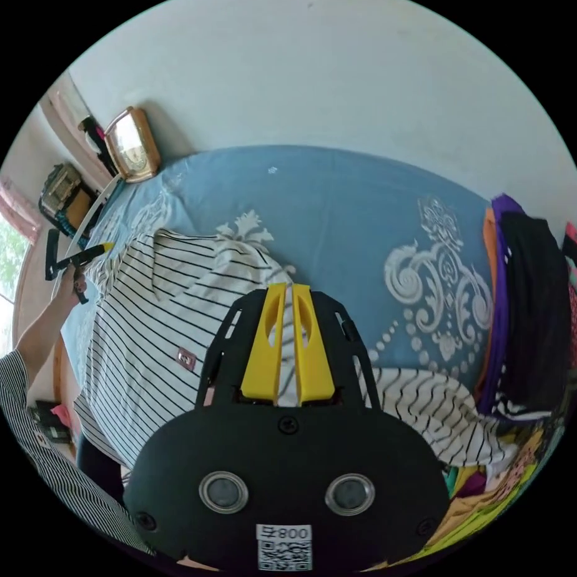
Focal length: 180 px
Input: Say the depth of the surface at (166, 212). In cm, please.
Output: approximately 55.5 centimeters
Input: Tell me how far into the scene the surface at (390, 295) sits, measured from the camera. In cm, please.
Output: approximately 32.4 centimeters
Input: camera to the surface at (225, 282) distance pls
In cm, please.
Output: approximately 39.7 centimeters
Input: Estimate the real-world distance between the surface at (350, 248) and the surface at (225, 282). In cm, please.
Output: approximately 29.6 centimeters
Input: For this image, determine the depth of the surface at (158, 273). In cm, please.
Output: approximately 44.7 centimeters
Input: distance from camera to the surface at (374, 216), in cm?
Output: approximately 39.1 centimeters
